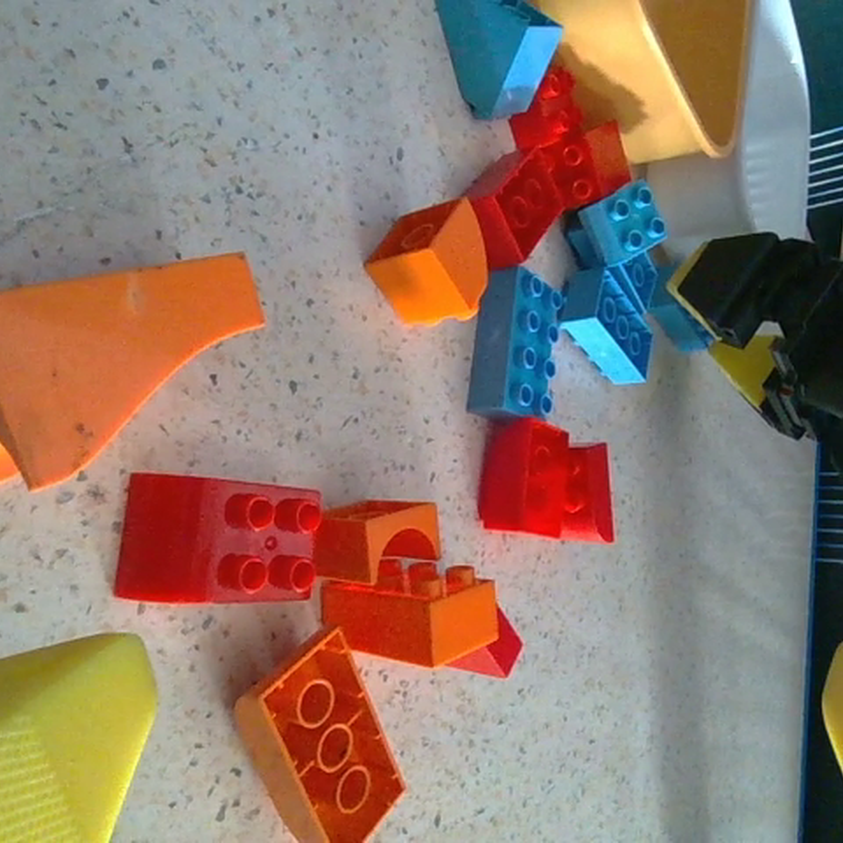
> Please say if the red brick near x=216, y=536 is on the left or right of the tool.
left
> If the gripper moves 100 millimeters in the direction it points, is it still short of the red brick near x=216, y=536, or not?
no
